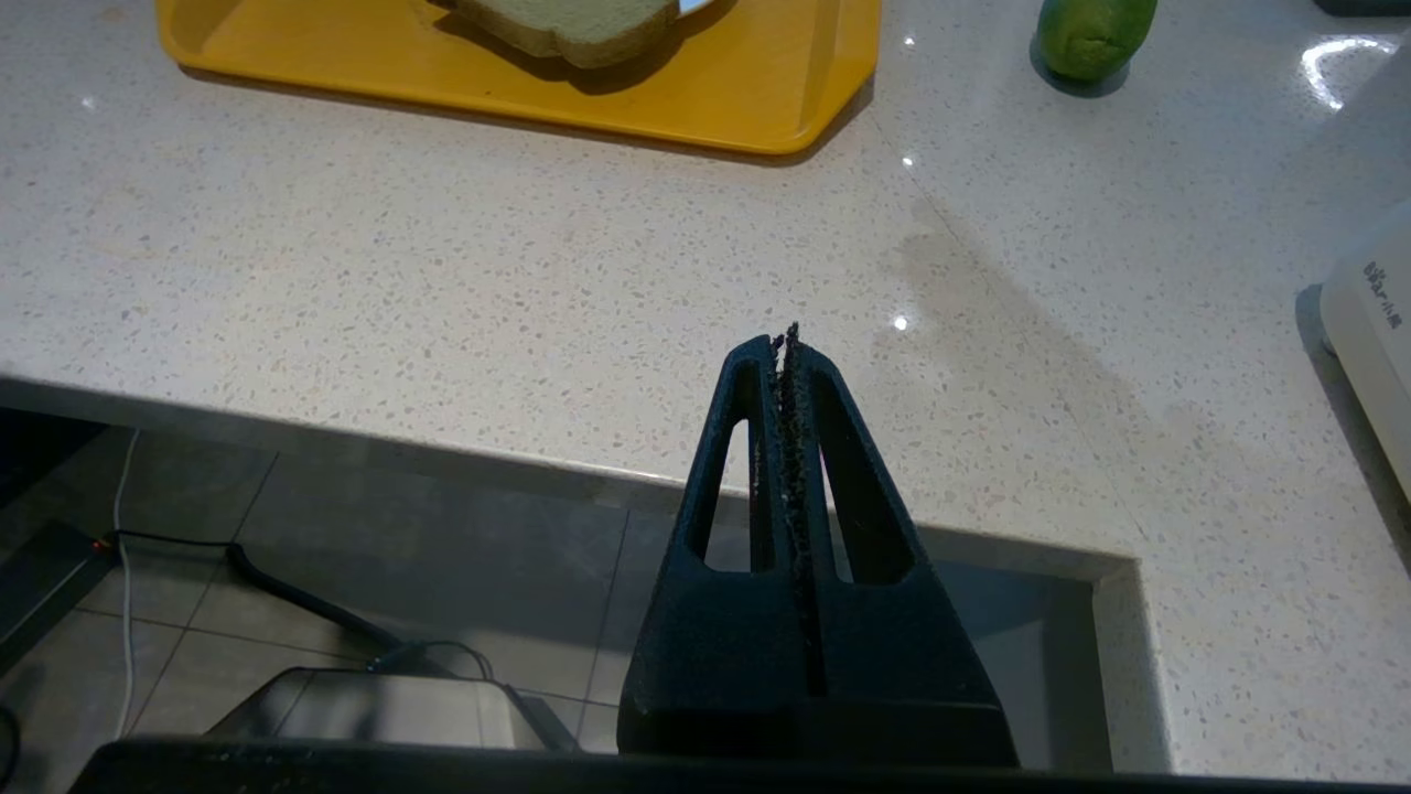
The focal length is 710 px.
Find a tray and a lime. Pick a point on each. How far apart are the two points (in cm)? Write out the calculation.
Tray: at (707, 99), depth ≈ 40.5 cm
Lime: at (1091, 33), depth ≈ 41.1 cm
Offset in the image plane ≈ 23.0 cm
Depth offset = 41.1 - 40.5 = 0.6 cm
Distance = √(offset in the image plane² + depth offset²) = √(23.0² + 0.6²) = 23.0 cm
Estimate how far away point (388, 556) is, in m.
1.131
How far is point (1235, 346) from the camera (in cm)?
34.5
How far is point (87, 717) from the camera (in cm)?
101.6
